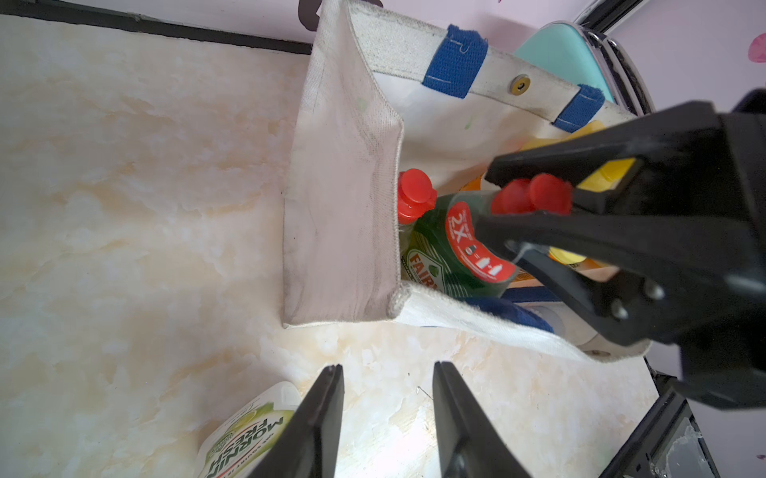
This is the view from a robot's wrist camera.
For alignment with the white shopping bag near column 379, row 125, what lateral step should the arm take (mm)? Digits only. Count left as positive. +3
I'm the arm. In my wrist camera, how far is the white shopping bag above or below where I'm pointing (mm)? Digits only. Use signs: + is up. +73
